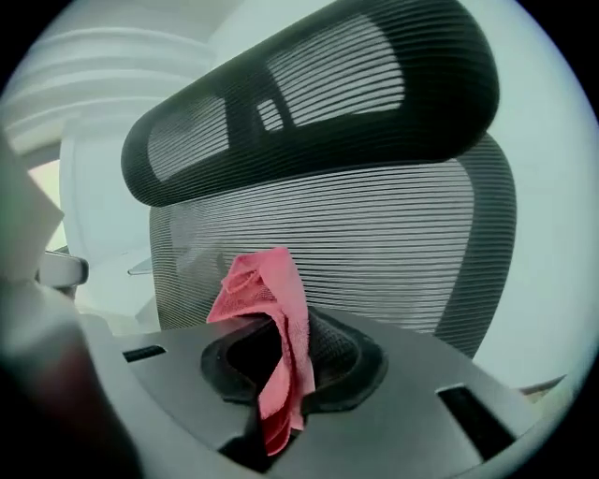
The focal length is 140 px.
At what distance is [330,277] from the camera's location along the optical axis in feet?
0.392

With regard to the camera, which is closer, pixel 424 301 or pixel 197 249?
pixel 424 301

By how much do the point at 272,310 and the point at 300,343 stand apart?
0.111ft

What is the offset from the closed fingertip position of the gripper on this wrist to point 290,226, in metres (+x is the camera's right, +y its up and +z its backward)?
(-0.001, 0.062, -0.021)

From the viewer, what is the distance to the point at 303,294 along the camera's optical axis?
0.095 meters

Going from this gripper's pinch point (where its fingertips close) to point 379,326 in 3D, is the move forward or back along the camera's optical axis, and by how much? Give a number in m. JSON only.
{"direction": "back", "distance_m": 0.044}

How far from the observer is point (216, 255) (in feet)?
0.536

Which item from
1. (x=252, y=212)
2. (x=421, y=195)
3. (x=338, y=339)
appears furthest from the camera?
(x=252, y=212)

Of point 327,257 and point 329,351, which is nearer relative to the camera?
point 329,351

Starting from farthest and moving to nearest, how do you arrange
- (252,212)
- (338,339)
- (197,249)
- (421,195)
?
(197,249) → (252,212) → (421,195) → (338,339)

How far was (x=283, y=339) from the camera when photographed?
83 millimetres

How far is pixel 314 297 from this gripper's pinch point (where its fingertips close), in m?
0.028

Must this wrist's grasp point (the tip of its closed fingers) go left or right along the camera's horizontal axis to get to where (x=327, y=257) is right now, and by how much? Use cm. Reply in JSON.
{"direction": "right", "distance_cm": 3.1}

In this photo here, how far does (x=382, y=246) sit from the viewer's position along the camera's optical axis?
0.343ft

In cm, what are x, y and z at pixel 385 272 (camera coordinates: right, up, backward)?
(7.1, -3.0, -10.5)

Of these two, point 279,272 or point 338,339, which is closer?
point 338,339

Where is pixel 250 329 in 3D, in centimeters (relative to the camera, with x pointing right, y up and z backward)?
(-2.6, -5.0, -6.6)

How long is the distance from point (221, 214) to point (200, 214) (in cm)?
4.5

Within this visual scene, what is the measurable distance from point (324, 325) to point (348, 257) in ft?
0.192

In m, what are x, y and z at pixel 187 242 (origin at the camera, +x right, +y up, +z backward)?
(-0.177, -0.009, -0.190)

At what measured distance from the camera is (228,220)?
152 millimetres

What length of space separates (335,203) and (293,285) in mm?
73

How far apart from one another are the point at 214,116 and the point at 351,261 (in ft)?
0.632

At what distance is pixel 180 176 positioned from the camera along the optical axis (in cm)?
13.8

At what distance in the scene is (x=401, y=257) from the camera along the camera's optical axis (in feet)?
0.329

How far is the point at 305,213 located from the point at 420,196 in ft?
0.320

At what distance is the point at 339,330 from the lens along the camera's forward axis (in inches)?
2.58
